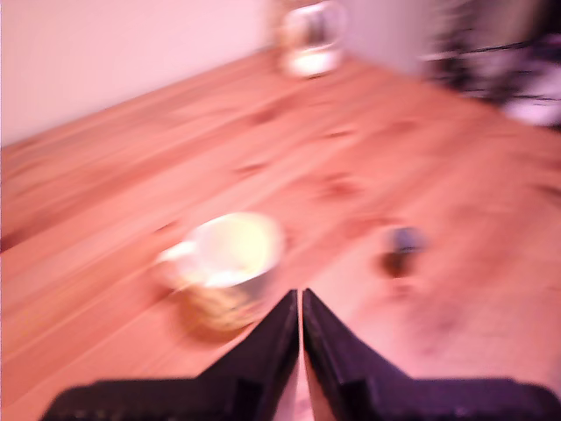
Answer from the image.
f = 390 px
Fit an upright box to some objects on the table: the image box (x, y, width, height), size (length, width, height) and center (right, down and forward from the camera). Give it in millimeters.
small dark blue object: [394, 227, 29, 26], [65, 28, 40], [145, 36, 446] mm

